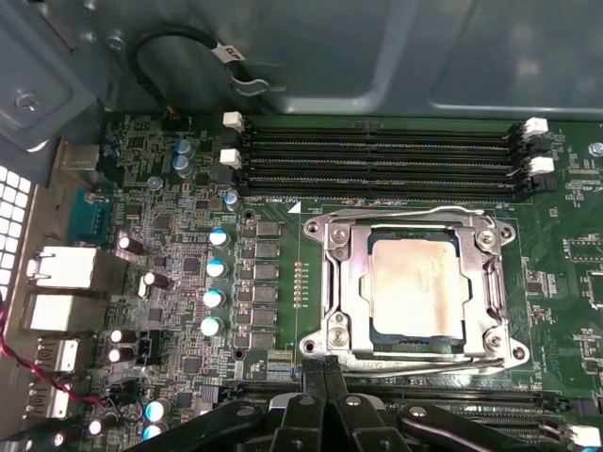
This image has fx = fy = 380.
Q1. Judging by the image, how wide do you think the cpu is, in cm?
A1. 4 cm

